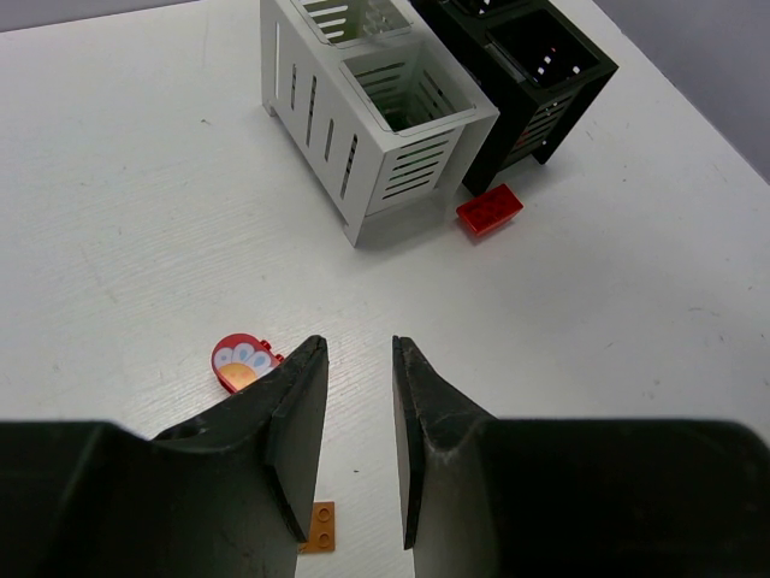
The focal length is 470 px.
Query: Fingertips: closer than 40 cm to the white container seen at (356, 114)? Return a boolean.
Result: True
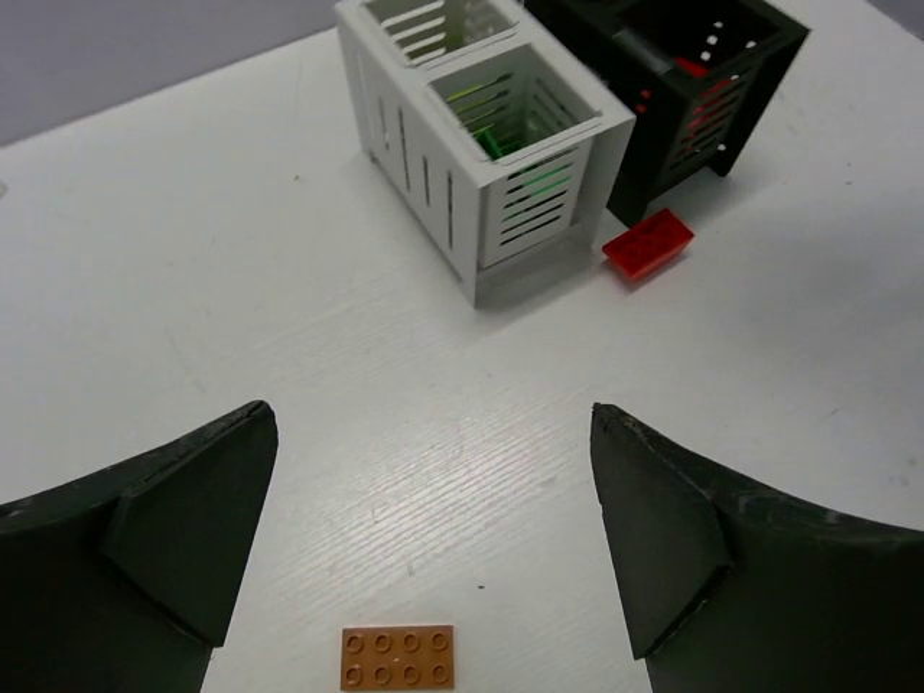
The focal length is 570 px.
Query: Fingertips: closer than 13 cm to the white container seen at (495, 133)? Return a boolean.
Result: False
